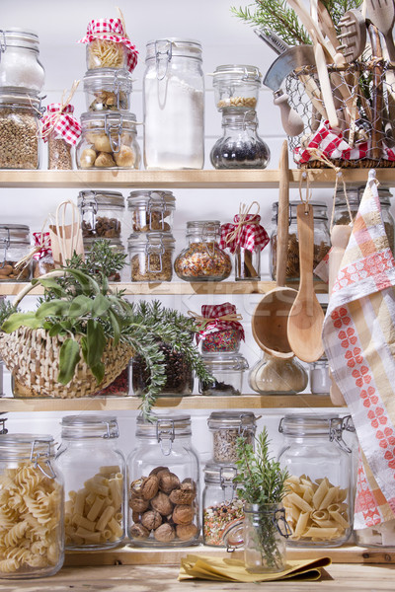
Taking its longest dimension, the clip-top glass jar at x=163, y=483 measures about 21 centimeters.
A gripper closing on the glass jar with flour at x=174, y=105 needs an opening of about 10 centimeters.
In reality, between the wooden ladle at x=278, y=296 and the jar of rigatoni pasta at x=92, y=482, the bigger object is the wooden ladle.
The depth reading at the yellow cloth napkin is 182 centimeters.
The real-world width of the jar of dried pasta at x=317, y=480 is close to 11 centimeters.
